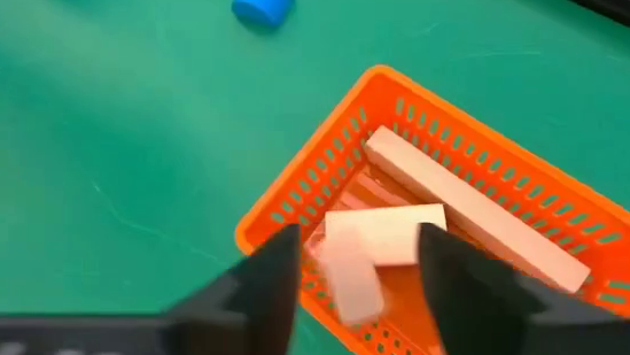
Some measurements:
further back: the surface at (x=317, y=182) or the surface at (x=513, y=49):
the surface at (x=513, y=49)
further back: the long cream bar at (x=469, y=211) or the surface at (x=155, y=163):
the surface at (x=155, y=163)
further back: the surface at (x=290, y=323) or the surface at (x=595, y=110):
the surface at (x=595, y=110)
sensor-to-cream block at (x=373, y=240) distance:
7.1 inches
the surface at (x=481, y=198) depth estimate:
7.0 inches
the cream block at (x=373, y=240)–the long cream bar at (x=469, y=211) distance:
1.9 inches
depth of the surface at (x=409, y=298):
7.8 inches
